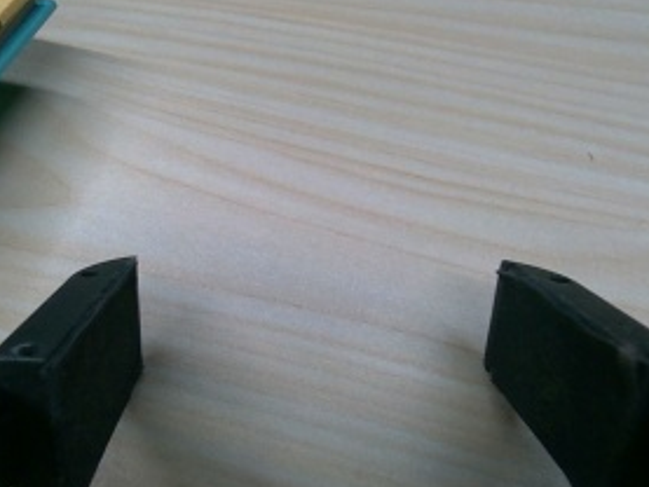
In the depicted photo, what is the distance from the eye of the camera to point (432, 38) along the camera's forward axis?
0.161m

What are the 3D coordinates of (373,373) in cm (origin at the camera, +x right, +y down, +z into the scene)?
(1.0, 2.6, 10.4)

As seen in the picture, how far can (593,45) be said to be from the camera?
16.5 cm

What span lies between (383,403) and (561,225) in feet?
0.206

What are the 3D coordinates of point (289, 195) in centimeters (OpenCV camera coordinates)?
(-0.9, -1.2, 12.5)

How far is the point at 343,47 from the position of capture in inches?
6.13

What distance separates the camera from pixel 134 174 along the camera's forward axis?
0.124m

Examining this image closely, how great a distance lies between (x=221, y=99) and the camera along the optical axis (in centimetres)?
14.0

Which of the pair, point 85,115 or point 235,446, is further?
point 85,115

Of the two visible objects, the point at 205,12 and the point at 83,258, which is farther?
the point at 205,12

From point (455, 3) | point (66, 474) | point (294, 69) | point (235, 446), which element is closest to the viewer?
point (66, 474)

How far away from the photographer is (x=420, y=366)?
0.105 m

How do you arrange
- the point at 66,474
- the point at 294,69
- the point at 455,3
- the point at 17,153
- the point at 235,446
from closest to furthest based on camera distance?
the point at 66,474 → the point at 235,446 → the point at 17,153 → the point at 294,69 → the point at 455,3

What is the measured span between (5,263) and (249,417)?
6.5cm

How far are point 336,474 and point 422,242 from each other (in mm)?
55

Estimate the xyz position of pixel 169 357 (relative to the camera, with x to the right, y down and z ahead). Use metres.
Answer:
(-0.032, 0.023, 0.101)

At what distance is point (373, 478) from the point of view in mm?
93

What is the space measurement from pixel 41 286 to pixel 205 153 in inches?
2.02

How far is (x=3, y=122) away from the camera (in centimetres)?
12.9

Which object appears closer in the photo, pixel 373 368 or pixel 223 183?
pixel 373 368

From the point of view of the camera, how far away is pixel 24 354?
0.190ft

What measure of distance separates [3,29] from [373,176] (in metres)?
0.093

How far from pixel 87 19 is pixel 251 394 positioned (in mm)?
129
